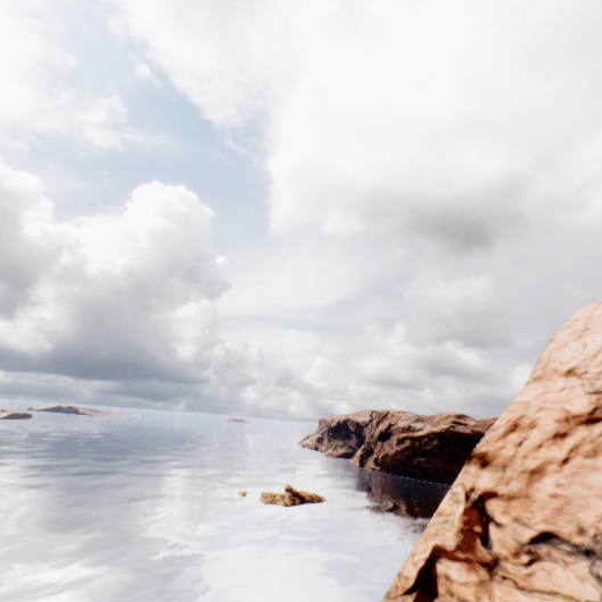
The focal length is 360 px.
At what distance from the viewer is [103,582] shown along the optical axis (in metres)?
26.1

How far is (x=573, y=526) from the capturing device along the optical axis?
84.0 feet

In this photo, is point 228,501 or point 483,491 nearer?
point 483,491

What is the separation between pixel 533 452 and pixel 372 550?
18.8m

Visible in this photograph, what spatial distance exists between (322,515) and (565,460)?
101 feet

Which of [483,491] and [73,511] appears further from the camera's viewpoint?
[73,511]

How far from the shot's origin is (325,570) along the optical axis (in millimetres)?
30438

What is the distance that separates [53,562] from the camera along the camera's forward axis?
93.7 feet

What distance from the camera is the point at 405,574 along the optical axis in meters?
26.1

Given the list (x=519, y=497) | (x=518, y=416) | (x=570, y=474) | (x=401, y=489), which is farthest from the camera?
(x=401, y=489)

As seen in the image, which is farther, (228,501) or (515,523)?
(228,501)

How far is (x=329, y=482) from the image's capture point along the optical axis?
7010 cm

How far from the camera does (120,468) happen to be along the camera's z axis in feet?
224

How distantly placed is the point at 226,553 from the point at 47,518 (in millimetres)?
21514

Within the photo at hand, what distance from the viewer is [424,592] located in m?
24.6

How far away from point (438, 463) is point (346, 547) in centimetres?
4901

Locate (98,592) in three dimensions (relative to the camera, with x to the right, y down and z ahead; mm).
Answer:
(-14311, 20714, 24616)

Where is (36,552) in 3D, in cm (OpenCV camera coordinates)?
(-2259, 2172, 3021)

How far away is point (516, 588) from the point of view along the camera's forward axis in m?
24.1

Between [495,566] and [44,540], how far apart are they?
3950 centimetres

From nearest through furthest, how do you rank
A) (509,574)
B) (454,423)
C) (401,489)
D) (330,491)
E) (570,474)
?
(509,574)
(570,474)
(330,491)
(401,489)
(454,423)

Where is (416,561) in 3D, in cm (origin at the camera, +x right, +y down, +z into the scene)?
(893, 2019, 2636)

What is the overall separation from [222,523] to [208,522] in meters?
1.72
